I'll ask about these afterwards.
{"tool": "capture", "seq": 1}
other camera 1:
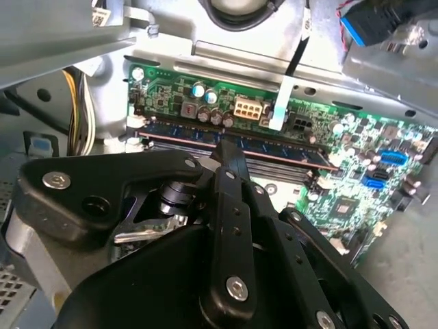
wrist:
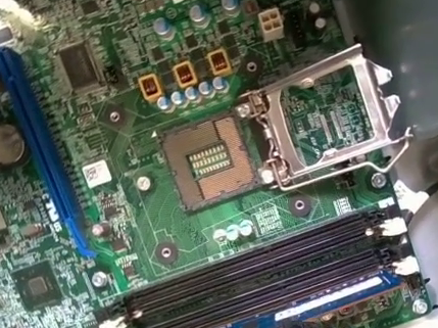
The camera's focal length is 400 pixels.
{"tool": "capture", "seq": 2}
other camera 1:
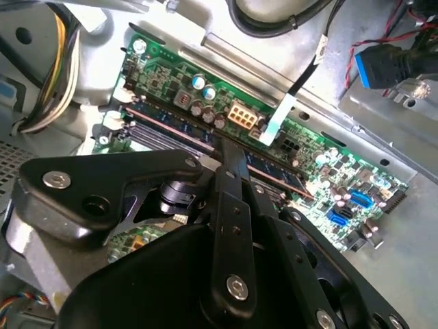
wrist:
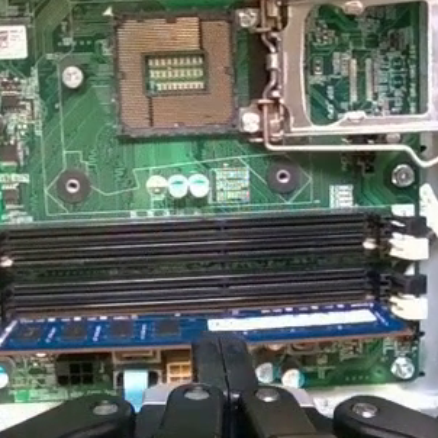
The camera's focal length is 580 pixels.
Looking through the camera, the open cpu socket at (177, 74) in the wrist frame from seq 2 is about 19.9 cm away.
